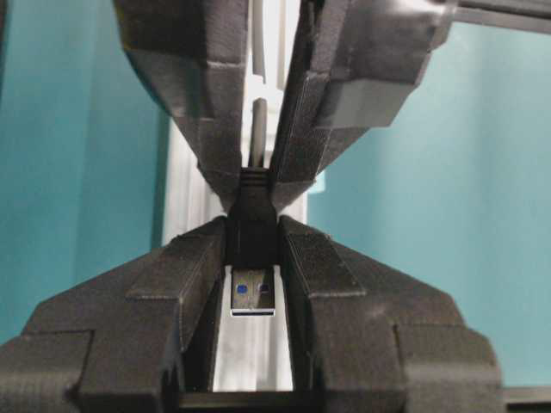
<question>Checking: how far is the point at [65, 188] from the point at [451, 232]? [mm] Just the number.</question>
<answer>181</answer>
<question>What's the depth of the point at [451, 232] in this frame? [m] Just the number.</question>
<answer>0.255</answer>
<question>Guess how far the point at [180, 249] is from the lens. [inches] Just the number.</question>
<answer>4.5</answer>
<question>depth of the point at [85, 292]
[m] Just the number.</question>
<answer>0.090</answer>
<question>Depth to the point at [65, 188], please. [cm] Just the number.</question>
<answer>25.5</answer>
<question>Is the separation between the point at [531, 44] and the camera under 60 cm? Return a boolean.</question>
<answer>True</answer>
